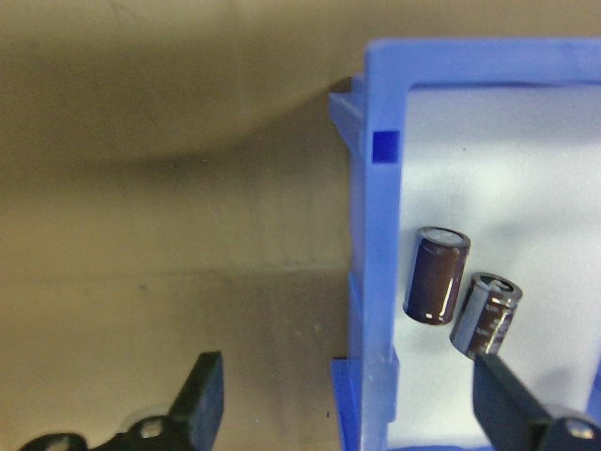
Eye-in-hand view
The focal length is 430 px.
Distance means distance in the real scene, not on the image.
**Question:** Distance, the point at (468, 389) to the point at (388, 200)?
**Answer:** Approximately 232 millimetres.

**Question:** How much is the distance from the point at (562, 204) to the point at (43, 24)?
**Answer:** Approximately 309 millimetres.

**Question:** Tell me if the point at (398, 17) is beyond 400 millimetres from the camera. Reply YES or NO.
**Answer:** NO.

**Question:** Tell me if the point at (552, 80) is farther away than the point at (43, 24). Reply YES or NO.
**Answer:** NO.

